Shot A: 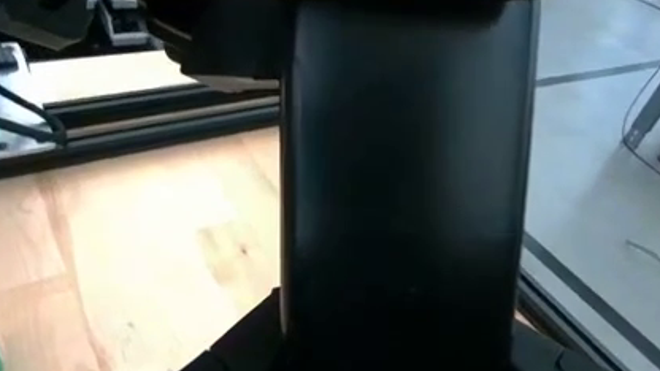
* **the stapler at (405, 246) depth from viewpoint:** 6.9 cm
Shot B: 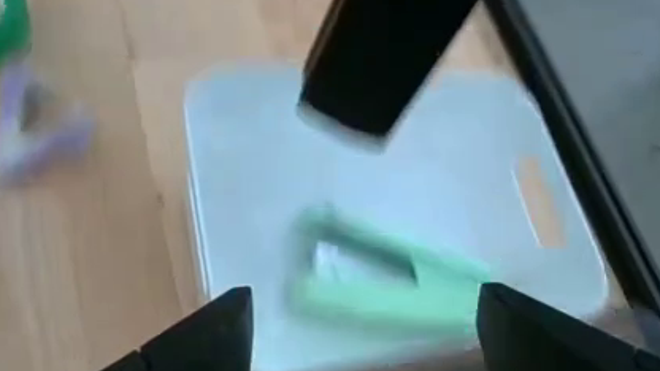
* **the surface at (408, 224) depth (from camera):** 29.5 cm
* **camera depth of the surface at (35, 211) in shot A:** 39.4 cm
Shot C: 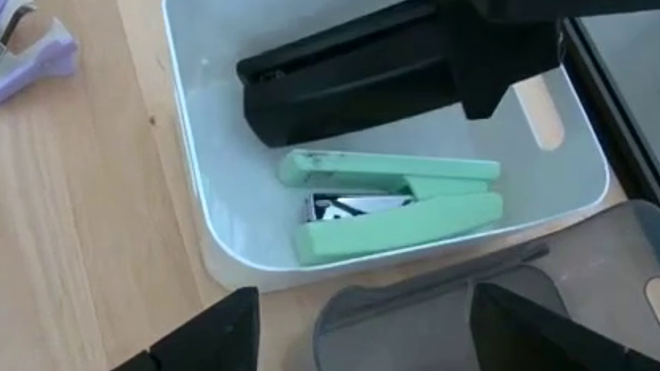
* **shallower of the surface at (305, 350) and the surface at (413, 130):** The surface at (305, 350)
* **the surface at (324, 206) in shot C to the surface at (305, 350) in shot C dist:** 7.1 cm
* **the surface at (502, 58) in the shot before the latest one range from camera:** 43.9 cm
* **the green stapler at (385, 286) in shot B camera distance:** 26.2 cm
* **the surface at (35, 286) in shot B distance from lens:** 23.6 cm
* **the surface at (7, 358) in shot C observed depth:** 21.0 cm
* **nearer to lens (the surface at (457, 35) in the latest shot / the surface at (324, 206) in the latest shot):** The surface at (457, 35) in the latest shot
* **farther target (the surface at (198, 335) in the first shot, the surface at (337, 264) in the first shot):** The surface at (198, 335) in the first shot
